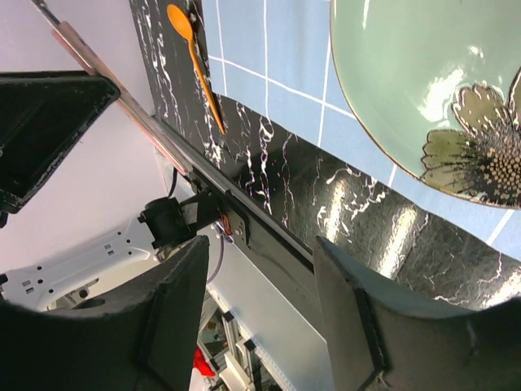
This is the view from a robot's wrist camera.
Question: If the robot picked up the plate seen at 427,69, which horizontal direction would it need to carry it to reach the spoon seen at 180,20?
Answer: left

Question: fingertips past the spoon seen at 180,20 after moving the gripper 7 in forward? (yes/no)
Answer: no

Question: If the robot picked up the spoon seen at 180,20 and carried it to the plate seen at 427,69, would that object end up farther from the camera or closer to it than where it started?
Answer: closer

